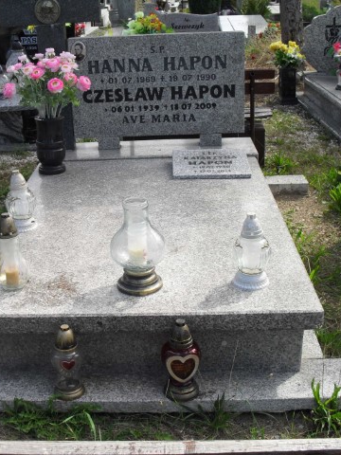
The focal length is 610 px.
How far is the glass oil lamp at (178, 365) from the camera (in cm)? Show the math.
Edges: (180, 318), (180, 402)
Actual size ≈ 25.9 cm
Size in the image = 402 - 318 = 84 px
Depth = focal length · actual size / size in the image = 610 · 25.9 / 84 = 188.1 cm
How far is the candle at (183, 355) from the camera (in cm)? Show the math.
Edges: (180, 318), (180, 402)
Actual size ≈ 25.9 cm
Size in the image = 402 - 318 = 84 px
Depth = focal length · actual size / size in the image = 610 · 25.9 / 84 = 188.1 cm
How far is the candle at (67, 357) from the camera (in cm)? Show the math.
Edges: (63, 324), (70, 400)
Actual size ≈ 24.8 cm
Size in the image = √((70 - 63)² + (400 - 324)²) = 76 px
Depth = focal length · actual size / size in the image = 610 · 24.8 / 76 = 199.1 cm
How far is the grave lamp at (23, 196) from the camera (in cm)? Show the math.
Edges: (16, 169), (22, 232)
Actual size ≈ 27.0 cm
Size in the image = √((22 - 16)² + (232 - 169)²) = 63 px
Depth = focal length · actual size / size in the image = 610 · 27.0 / 63 = 261.4 cm
